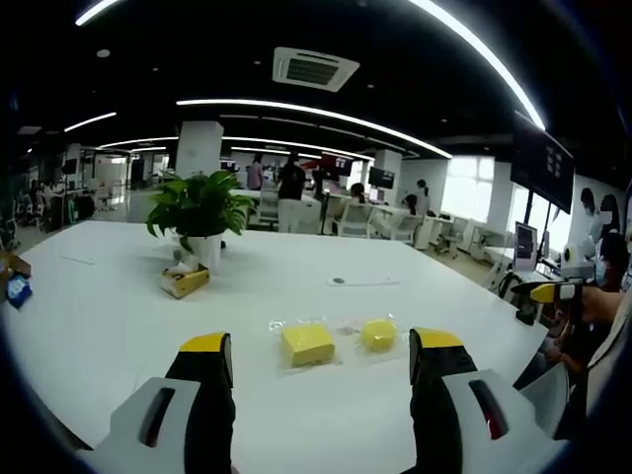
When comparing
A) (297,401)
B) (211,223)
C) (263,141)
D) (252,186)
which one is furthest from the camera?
(263,141)

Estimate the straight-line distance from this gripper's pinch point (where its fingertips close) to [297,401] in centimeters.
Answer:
24.4

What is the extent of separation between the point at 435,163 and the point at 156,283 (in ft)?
22.496

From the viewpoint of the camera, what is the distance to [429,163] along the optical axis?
18.765 ft

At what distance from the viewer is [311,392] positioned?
273 mm

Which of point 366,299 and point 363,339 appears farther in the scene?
point 366,299

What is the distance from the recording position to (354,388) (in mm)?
287

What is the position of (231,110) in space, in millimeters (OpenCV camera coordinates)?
(-2166, -3118, 4131)

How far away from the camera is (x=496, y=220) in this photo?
11.961 feet

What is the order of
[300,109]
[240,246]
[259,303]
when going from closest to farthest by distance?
1. [259,303]
2. [240,246]
3. [300,109]

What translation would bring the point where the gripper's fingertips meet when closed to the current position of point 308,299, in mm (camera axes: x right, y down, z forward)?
(-28, 124, 440)

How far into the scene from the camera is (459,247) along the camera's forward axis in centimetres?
433.8

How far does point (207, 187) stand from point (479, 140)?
15.855ft

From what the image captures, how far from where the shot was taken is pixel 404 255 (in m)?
1.113

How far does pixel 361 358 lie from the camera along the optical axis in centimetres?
36.1

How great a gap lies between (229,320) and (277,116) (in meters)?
5.465

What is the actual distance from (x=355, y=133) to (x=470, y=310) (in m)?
5.828

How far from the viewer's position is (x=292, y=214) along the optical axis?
121.52 inches

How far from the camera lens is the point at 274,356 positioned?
1.115 feet

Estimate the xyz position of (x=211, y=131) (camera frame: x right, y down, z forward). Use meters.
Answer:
(-2.791, -2.720, 4.405)

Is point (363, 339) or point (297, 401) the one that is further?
point (363, 339)

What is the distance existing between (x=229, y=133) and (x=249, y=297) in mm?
6065

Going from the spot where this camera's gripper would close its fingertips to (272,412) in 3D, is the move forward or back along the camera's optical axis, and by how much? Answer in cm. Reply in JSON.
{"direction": "forward", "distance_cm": 9.8}

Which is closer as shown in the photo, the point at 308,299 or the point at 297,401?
the point at 297,401

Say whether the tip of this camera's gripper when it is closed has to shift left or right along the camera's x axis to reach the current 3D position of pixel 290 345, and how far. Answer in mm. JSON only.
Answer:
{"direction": "left", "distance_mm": 49}

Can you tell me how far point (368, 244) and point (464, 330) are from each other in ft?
2.700

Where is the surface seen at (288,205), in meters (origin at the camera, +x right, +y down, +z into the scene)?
(-0.448, -0.452, 3.002)
